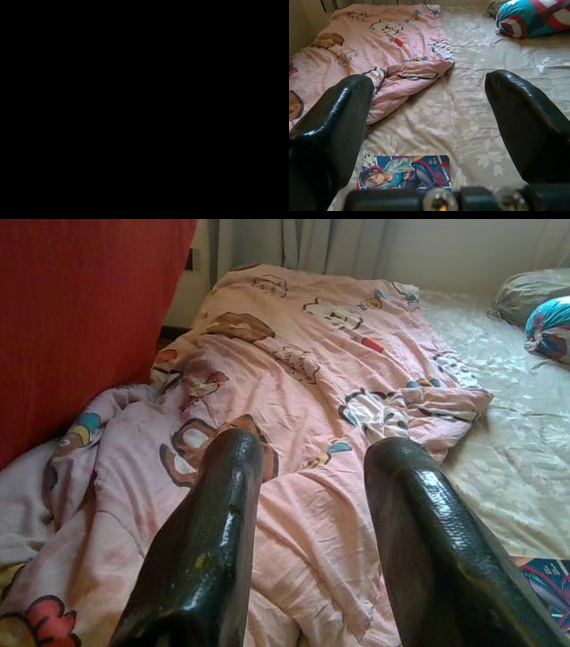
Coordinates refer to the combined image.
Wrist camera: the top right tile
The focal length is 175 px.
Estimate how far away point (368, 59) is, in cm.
53.4
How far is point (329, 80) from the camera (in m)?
0.45
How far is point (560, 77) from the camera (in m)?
0.53
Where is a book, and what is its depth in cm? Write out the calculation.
Location: (405, 172)
Edge pixels: (360, 172), (450, 174)
Size in the image = sqrt((450 - 360)**2 + (174 - 172)**2) = 90 px
Real size ~ 15.2 cm
Depth = focal length * real size / size in the image = 175 * 15.2 / 90 = 29.6 cm
